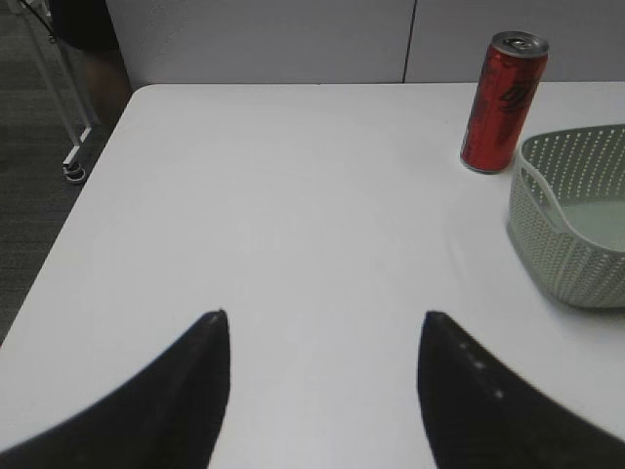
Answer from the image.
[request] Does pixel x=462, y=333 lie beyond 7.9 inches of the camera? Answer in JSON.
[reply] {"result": false}
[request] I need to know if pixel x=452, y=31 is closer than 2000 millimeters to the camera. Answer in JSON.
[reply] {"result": true}
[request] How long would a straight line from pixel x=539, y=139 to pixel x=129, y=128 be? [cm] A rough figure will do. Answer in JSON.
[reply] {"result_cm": 49}
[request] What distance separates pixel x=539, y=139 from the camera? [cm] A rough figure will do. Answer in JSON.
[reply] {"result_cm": 46}
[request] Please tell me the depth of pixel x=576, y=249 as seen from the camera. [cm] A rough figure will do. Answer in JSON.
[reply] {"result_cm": 37}
